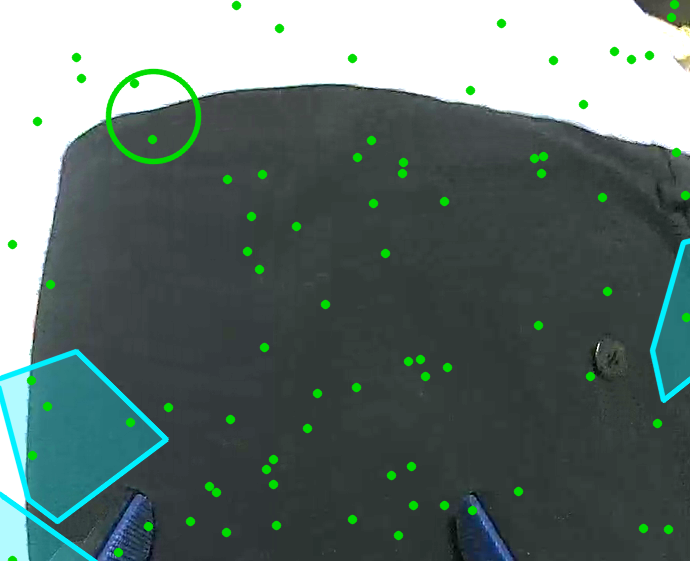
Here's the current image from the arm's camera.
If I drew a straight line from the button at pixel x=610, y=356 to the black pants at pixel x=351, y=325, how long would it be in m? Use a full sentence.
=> A straight line from the button at pixel x=610, y=356 to the black pants at pixel x=351, y=325 would be 0.096 m long.
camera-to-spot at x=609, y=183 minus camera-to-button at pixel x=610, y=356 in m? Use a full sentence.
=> The spot at x=609, y=183 is more remote from the camera than the button at pixel x=610, y=356 by 0.040 m.
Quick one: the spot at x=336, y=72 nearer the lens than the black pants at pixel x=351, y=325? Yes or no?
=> No.
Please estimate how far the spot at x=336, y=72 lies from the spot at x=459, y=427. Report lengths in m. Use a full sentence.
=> Measured in 3D, the distance from the spot at x=336, y=72 to the spot at x=459, y=427 is 0.198 m.
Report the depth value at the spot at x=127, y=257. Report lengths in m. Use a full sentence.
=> The camera depth at the spot at x=127, y=257 is 0.146 m.
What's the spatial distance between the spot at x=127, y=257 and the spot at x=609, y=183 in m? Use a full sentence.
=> The spot at x=127, y=257 and the spot at x=609, y=183 sit about 0.200 m from each other.
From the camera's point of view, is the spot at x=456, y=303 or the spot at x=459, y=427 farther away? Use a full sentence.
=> Between the spot at x=459, y=427 and the spot at x=456, y=303, the one lying at greater depth is the spot at x=456, y=303.
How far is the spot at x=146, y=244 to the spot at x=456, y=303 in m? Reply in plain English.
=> Straight-line distance, the spot at x=146, y=244 to the spot at x=456, y=303: 0.103 m.
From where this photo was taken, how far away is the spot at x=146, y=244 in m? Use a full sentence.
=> From the lens, the spot at x=146, y=244 is about 0.149 m away.
